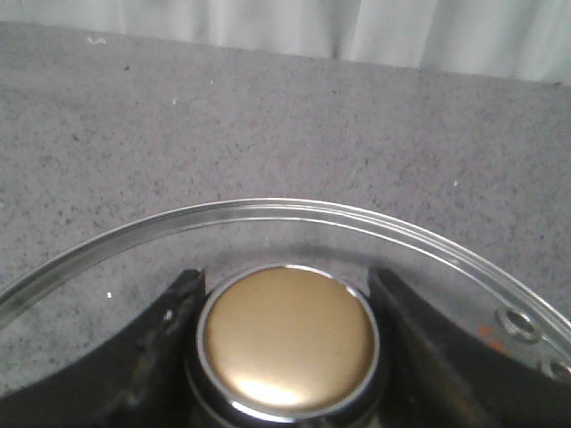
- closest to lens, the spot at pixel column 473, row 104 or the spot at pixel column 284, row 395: The spot at pixel column 284, row 395.
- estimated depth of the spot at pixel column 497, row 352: 0.074 m.
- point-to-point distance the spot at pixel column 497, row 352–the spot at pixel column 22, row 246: 0.280 m.
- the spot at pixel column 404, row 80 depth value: 0.459 m.
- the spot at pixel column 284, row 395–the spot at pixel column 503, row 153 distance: 0.331 m.
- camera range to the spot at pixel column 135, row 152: 0.352 m.
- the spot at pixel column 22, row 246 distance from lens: 0.273 m.
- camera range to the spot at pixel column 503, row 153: 0.355 m.
